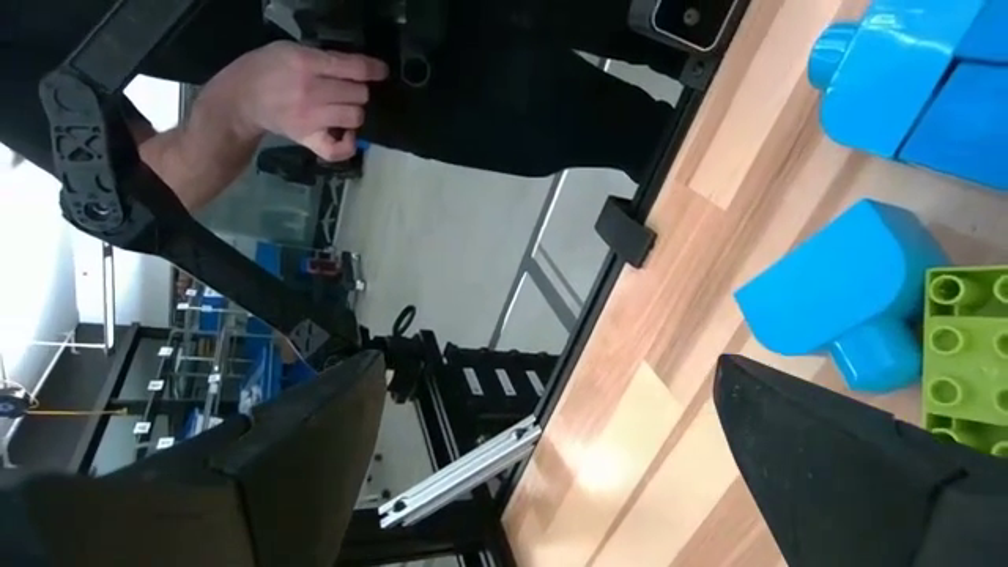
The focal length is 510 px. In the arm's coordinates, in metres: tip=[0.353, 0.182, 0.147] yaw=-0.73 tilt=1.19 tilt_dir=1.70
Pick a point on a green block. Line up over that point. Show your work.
Green block: pixel (964, 396)
Spot straight below the gripper: (933, 401)
Offset right in the image ≈ 0.017 m
Offset up in the image ≈ -0.001 m
Image right, in the arm's axes = (cos(yaw), sin(yaw)) = (cos(-0.73), sin(-0.73)) = (0.745, -0.667)
Image up, in the arm's axes = (-sin(yaw), cos(yaw)) = (0.667, 0.745)
Move = offset right × image right + offset up × image up = 0.017 × (0.745, -0.667) + (-0.001) × (0.667, 0.745) = (0.012, -0.012) m
Goal = tip + move = (0.353, 0.182) + (0.012, -0.012) = (0.365, 0.170) m
Length of the move = √(0.012² + (-0.012)²) = 0.017 m
Lined up to begin with (within 0.02 m)? 0.017 < 0.02, so yes
